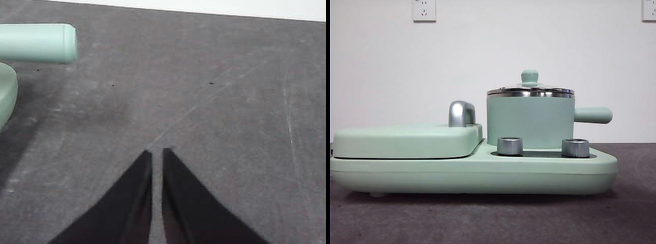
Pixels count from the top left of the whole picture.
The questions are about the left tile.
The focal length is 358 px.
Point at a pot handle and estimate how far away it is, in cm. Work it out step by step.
Position in the image: (22, 41)
Opposite edges: (20, 24), (20, 60)
Size in the image = 60 − 24 = 36 px
True size ≈ 2.8 cm
Distance from the camera = focal length × true size ÷ size in the image = 358 × 2.8 ÷ 36 = 27.8 cm
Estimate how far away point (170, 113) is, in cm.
40.1
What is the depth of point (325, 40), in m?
0.640
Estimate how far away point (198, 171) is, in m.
0.322
